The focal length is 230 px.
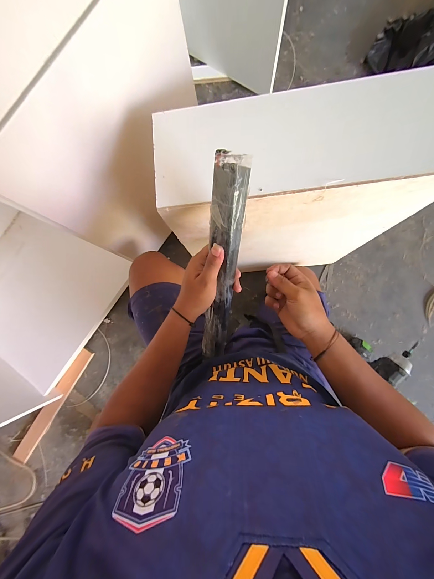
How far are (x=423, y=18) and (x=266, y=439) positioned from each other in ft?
4.658

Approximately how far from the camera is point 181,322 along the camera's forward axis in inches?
13.59

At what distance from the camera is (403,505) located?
0.534 feet

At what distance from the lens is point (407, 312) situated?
790 mm

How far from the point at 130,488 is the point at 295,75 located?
1.321 metres

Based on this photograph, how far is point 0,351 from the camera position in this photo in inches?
32.66

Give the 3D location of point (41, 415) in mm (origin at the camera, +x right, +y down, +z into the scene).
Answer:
(-639, 458, 835)

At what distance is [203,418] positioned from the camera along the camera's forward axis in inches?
9.58

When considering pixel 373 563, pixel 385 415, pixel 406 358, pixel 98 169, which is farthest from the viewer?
pixel 406 358

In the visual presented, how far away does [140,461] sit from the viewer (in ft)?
0.693

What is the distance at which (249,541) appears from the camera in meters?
0.141

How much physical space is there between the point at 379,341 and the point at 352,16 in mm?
1246

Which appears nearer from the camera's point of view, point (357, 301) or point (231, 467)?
point (231, 467)

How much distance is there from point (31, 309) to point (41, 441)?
1.587 feet

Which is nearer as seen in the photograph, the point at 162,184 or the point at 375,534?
the point at 375,534

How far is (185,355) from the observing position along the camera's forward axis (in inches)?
19.52

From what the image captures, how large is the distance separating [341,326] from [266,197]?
657 millimetres

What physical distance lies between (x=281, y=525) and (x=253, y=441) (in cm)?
6.5

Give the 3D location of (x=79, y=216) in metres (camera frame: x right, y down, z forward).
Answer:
(-0.267, -0.142, 0.444)

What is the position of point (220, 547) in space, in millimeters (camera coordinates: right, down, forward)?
(2, 158, 140)

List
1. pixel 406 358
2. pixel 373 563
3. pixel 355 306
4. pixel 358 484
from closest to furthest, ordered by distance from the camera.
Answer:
pixel 373 563 < pixel 358 484 < pixel 406 358 < pixel 355 306

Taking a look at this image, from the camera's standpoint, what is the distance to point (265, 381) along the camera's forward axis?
0.344 metres

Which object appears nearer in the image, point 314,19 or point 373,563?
point 373,563
